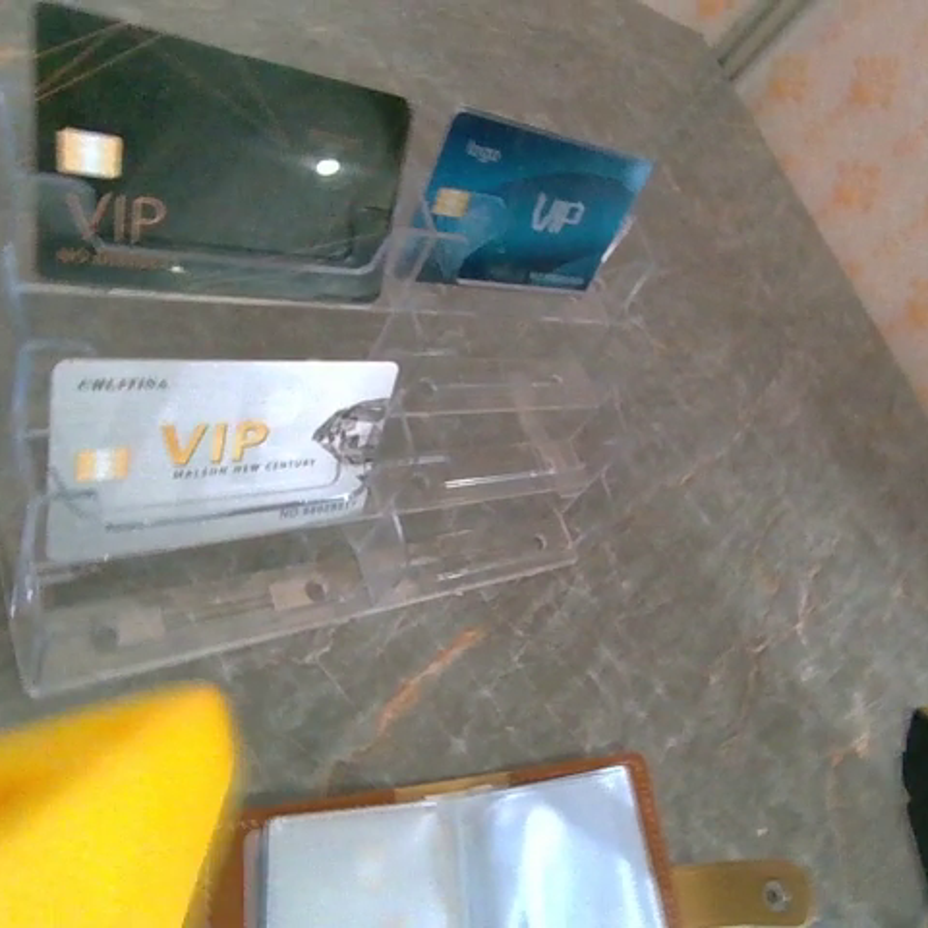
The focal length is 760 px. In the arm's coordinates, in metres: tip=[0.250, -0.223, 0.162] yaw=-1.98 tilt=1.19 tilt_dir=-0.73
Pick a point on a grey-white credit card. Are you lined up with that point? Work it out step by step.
Grey-white credit card: pixel (223, 461)
Where the gripper would land if lowered vertically: (199, 881)
Error right in the picture ≈ -0.031 m (measured parallel to the ground, though from here the point appears right of the landing spot)
Error up in the picture ≈ 0.090 m
Picture right, in the arm's axes = (cos(yaw), sin(yaw)) = (cos(-1.98), sin(-1.98)) = (-0.398, -0.917)
Picture up, in the arm's axes = (-sin(yaw), cos(yaw)) = (0.917, -0.398)
Move = error right · picture right + error up · picture up = -0.031 · (-0.398, -0.917) + 0.090 · (0.917, -0.398) = (0.095, -0.007) m
Goal = tip + move = (0.250, -0.223) + (0.095, -0.007) = (0.345, -0.230) m
Distance to move = √(0.095² + (-0.007)²) = 0.095 m
Lined up (within 0.02 m)? 0.095 ≥ 0.02, so no
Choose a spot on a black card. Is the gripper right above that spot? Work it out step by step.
Black card: pixel (211, 163)
Where the gripper would land if lowered vertically: (199, 881)
Error right in the picture ≈ -0.062 m
Error up in the picture ≈ 0.132 m
Picture right, in the arm's axes = (cos(yaw), sin(yaw)) = (cos(-1.98), sin(-1.98)) = (-0.398, -0.917)
Picture up, in the arm's axes = (-sin(yaw), cos(yaw)) = (0.917, -0.398)
Move = error right · picture right + error up · picture up = -0.062 · (-0.398, -0.917) + 0.132 · (0.917, -0.398) = (0.146, 0.004) m
Goal = tip + move = (0.250, -0.223) + (0.146, 0.004) = (0.396, -0.219) m
Distance to move = √(0.146² + 0.004²) = 0.146 m
Lined up (within 0.02 m)? 0.146 ≥ 0.02, so no
